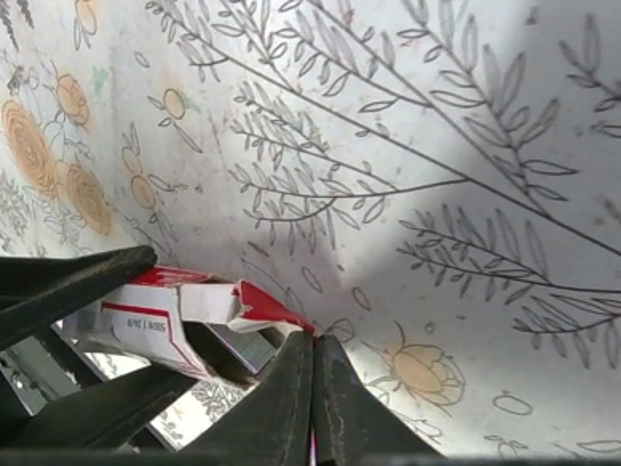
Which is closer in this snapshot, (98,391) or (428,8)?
(428,8)

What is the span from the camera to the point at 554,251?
10.1cm

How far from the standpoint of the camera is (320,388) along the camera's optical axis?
0.103m

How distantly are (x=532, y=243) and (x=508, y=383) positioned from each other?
3.2 centimetres

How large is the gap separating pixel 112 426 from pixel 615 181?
6.04 inches

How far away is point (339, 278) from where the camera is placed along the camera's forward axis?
0.144 metres

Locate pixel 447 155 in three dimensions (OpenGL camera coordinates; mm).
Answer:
(24, 13, -109)

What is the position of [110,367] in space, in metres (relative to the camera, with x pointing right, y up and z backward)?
(-0.094, -0.064, -0.293)

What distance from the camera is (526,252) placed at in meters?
0.105

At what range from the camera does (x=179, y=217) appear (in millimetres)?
184

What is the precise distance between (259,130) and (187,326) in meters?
0.057

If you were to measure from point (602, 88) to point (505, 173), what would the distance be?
0.068ft

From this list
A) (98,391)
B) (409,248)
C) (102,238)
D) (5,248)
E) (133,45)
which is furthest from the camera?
(5,248)

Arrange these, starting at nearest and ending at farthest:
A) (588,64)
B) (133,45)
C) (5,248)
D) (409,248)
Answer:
(588,64)
(409,248)
(133,45)
(5,248)

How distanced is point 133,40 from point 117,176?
0.053 m

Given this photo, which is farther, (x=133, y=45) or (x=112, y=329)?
(x=112, y=329)

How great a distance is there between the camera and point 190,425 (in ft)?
0.825

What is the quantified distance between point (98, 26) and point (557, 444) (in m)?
0.152

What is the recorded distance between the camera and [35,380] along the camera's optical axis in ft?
1.332

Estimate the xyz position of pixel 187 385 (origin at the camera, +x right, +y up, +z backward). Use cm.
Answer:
(-3.9, -4.8, -19.5)

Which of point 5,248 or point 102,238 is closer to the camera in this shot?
point 102,238

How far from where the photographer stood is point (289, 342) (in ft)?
0.429

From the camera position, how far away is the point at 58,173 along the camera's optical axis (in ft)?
0.773
